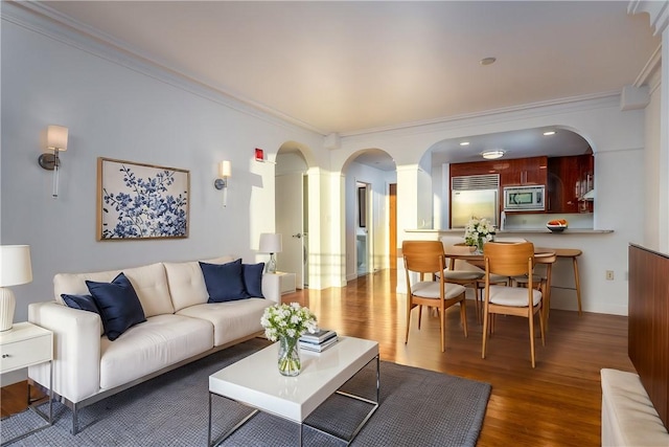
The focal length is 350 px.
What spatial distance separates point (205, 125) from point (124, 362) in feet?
8.63

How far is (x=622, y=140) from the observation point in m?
4.22

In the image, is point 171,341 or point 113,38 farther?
point 113,38

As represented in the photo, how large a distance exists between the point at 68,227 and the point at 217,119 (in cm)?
193

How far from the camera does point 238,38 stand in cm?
294

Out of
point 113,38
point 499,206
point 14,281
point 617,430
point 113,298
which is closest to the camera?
point 617,430

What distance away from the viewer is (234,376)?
1818mm

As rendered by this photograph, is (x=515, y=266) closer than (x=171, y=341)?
No

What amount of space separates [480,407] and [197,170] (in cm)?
335

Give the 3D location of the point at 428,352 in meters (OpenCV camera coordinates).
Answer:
(0.82, 1.13, 3.11)

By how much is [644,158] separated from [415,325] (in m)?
3.27

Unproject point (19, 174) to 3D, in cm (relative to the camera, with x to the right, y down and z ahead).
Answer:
(-221, -34, 249)

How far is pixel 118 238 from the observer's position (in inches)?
121

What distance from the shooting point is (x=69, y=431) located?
194 centimetres

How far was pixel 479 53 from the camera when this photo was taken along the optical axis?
323 centimetres

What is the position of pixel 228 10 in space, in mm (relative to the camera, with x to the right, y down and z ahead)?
(-766, -1533, 2562)

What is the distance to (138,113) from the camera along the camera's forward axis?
3.27 meters

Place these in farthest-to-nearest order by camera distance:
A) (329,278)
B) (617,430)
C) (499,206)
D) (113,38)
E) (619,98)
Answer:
(499,206), (329,278), (619,98), (113,38), (617,430)

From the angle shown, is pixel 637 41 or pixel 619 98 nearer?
pixel 637 41

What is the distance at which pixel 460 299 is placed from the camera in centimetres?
346

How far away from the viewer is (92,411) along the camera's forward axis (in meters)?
2.14

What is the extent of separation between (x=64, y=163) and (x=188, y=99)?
1428 millimetres

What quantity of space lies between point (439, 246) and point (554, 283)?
2412 mm
